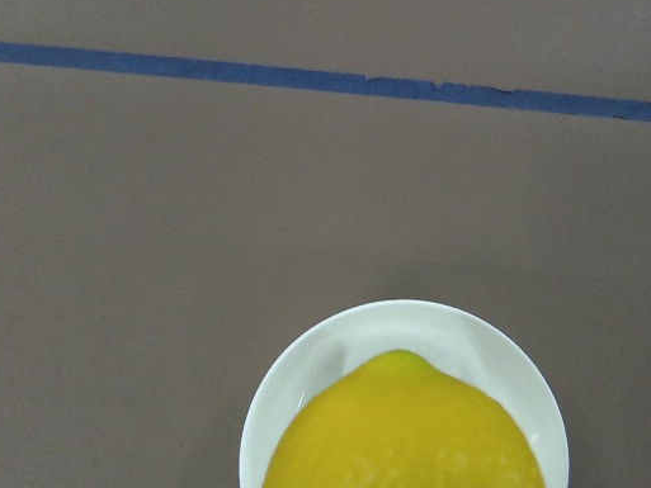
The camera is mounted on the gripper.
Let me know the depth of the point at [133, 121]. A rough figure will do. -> Approximately 28 centimetres.
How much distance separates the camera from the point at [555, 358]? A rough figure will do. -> It's about 26 centimetres away.
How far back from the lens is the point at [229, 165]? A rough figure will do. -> Close to 28 centimetres.
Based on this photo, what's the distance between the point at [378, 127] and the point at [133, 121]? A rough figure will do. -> 11 centimetres
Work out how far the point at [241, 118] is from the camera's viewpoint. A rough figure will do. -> Somewhere near 28 centimetres.
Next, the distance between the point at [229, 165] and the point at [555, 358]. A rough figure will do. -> Somewhere around 17 centimetres.
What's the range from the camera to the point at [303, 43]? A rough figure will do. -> I'd say 28 centimetres.
